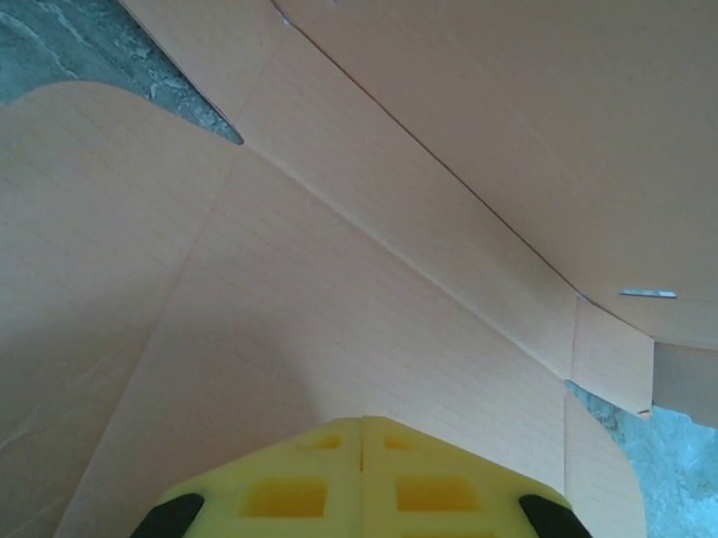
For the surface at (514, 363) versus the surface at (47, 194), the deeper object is the surface at (514, 363).
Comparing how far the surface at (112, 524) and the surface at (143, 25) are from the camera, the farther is the surface at (143, 25).
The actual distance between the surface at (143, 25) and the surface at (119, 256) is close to 5.2 cm.
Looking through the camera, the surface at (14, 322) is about 7.4 cm away.
